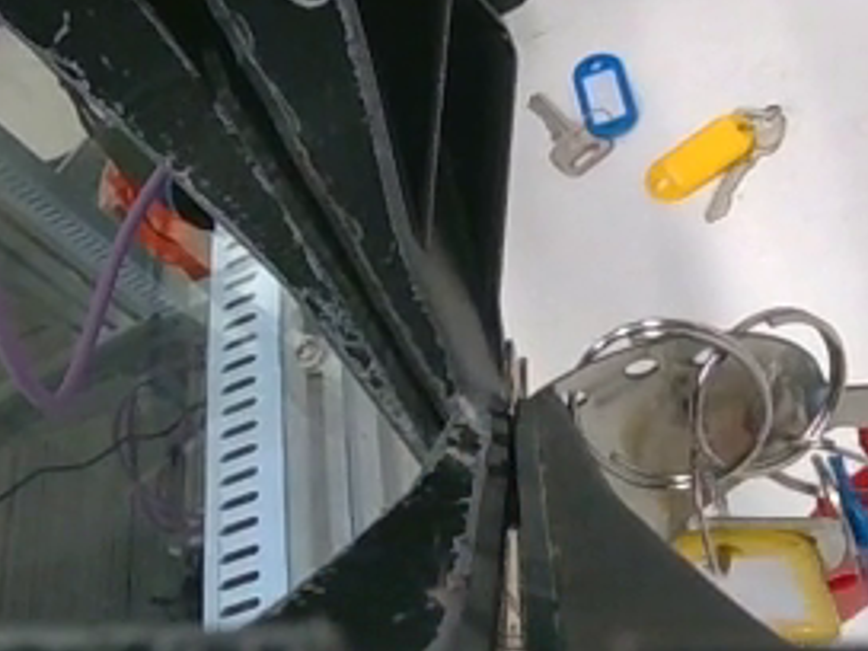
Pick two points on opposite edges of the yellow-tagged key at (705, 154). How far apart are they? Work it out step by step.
Real size ≈ 4.8 cm
Opposite edges: (650, 187), (754, 126)
Size in pixels = √((754 - 650)² + (187 - 126)²) = 121 px
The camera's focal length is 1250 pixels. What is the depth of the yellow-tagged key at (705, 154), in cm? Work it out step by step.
Distance = focal length · real size / size in pixels = 1250 · 4.8 / 121 = 49.6 cm
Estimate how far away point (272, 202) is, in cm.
17.3
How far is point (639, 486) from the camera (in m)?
0.16
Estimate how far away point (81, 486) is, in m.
0.58
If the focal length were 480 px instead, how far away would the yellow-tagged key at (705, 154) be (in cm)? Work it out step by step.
Distance = focal length · real size / size in pixels = 480 · 4.8 / 121 = 19.0 cm
